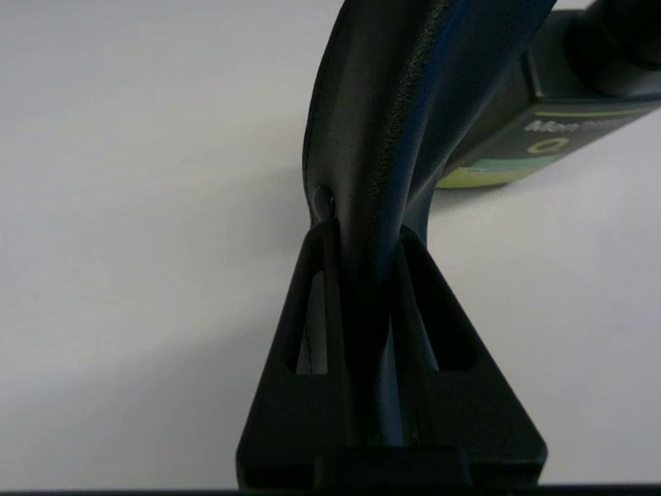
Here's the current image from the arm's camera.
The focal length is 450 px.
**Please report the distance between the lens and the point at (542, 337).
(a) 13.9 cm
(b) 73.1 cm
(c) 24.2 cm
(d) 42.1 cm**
c

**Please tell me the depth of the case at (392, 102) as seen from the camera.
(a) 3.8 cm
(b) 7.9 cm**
b

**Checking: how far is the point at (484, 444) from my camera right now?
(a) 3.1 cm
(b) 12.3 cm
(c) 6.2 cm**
c

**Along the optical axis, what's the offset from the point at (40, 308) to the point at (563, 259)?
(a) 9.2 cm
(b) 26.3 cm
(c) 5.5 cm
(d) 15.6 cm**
c

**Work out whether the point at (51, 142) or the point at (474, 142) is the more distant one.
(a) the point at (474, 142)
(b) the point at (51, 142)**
b

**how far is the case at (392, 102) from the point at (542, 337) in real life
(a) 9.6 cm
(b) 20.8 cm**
b

